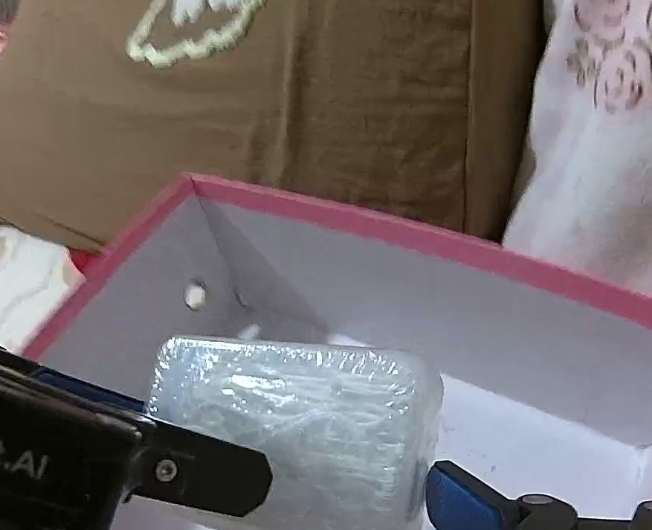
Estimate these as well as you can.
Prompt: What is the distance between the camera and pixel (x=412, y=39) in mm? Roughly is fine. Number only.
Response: 249

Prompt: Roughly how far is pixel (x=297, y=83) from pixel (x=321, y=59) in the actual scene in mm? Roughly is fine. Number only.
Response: 18

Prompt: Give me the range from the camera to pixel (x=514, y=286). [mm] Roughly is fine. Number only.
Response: 227

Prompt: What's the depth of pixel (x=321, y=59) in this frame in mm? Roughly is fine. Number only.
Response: 268

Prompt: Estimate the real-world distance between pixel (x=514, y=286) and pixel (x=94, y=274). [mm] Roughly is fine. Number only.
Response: 198

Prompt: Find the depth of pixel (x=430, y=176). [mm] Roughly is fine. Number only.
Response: 270

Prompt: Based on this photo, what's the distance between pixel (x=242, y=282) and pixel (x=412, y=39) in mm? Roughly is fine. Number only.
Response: 183

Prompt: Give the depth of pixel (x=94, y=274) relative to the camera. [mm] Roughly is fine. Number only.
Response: 261

